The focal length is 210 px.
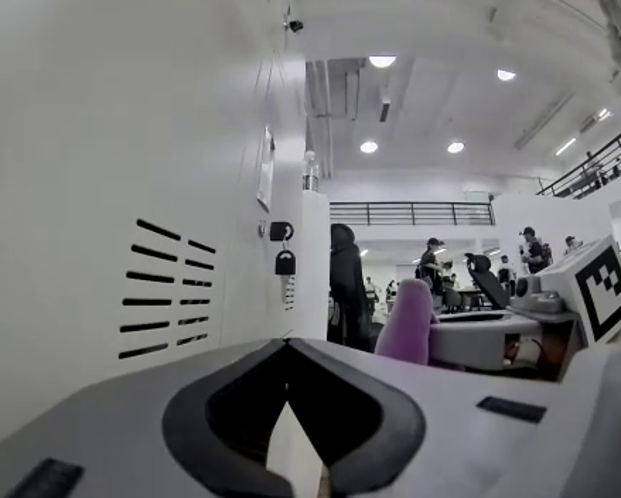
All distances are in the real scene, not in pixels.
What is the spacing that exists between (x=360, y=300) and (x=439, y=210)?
707.6cm

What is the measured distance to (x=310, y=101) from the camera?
4467 millimetres

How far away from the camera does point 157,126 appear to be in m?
0.08

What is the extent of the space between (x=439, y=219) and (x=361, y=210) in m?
2.71

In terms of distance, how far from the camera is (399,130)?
17.921ft

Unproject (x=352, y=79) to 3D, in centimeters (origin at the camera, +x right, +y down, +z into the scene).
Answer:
(107.5, -386.8, 404.5)

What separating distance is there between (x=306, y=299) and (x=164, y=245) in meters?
0.44

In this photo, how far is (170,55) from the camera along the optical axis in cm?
7.5

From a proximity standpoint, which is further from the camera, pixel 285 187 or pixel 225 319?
pixel 285 187

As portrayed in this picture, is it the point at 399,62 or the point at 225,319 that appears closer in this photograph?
the point at 225,319

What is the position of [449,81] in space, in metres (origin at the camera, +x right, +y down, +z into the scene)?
(3.452, -3.894, 3.789)

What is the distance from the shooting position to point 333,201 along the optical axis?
718.0 cm

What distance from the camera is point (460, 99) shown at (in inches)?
165.09

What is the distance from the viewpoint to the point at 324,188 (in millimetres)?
7286

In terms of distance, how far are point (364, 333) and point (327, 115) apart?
5.37 meters

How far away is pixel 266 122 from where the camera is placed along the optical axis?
0.794ft

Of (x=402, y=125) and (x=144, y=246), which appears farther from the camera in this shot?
(x=402, y=125)

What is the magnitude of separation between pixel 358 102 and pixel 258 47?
18.949 ft

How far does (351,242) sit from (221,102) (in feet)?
4.16

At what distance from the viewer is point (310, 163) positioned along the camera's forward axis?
73.2cm

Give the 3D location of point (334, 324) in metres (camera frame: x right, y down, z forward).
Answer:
(0.169, 0.522, 1.441)

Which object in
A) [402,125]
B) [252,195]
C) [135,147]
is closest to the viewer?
[135,147]

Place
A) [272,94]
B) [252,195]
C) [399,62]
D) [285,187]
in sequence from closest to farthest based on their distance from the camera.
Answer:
1. [252,195]
2. [272,94]
3. [285,187]
4. [399,62]
